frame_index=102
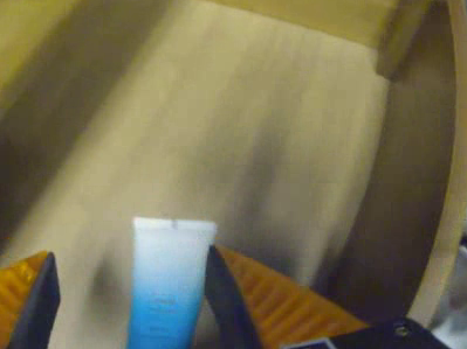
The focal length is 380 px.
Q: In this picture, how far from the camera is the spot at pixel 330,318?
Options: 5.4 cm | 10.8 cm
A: 10.8 cm
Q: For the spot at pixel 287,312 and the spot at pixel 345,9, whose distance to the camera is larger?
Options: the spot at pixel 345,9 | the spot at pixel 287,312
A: the spot at pixel 345,9
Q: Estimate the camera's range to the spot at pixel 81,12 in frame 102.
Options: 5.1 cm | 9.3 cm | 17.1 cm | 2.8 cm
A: 17.1 cm
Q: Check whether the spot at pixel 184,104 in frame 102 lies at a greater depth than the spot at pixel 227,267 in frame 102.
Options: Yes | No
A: Yes
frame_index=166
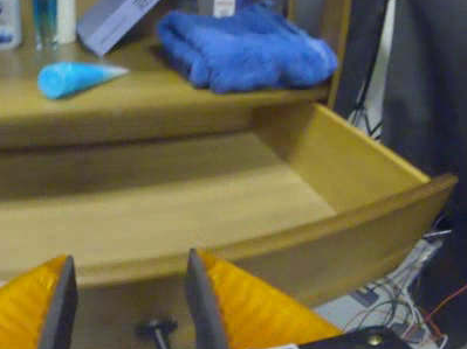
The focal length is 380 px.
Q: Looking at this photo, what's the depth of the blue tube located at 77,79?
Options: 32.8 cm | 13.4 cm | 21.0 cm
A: 32.8 cm
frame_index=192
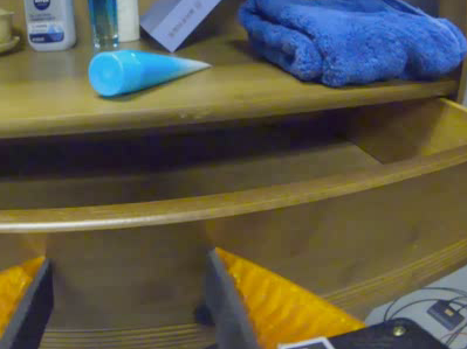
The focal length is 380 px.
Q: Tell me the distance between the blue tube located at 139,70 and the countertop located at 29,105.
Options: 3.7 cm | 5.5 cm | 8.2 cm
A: 8.2 cm
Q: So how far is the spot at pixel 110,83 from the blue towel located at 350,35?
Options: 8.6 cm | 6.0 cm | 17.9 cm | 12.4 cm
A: 17.9 cm
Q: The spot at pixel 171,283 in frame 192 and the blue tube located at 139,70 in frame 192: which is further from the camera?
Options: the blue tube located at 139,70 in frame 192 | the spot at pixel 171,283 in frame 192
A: the blue tube located at 139,70 in frame 192
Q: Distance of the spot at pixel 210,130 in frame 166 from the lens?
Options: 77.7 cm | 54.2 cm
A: 54.2 cm
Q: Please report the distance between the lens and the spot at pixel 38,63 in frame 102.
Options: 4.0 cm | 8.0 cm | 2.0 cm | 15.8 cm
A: 15.8 cm
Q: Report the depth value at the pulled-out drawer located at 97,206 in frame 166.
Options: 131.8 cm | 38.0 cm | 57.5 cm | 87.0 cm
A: 38.0 cm
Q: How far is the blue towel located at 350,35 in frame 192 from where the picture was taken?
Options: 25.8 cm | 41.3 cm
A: 25.8 cm
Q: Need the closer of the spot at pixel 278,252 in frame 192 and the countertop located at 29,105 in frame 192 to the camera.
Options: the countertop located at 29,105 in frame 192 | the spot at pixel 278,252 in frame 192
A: the spot at pixel 278,252 in frame 192
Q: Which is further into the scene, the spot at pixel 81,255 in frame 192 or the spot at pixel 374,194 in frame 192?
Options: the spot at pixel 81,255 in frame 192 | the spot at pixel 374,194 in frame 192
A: the spot at pixel 374,194 in frame 192
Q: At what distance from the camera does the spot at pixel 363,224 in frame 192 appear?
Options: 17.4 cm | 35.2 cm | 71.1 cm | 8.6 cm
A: 17.4 cm
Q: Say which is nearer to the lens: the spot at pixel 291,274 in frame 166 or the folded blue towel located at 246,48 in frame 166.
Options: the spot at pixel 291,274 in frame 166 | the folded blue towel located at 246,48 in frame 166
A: the spot at pixel 291,274 in frame 166
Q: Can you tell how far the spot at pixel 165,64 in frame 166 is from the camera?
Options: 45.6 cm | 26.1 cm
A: 45.6 cm
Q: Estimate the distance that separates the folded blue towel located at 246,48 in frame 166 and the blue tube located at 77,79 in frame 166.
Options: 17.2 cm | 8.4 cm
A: 17.2 cm
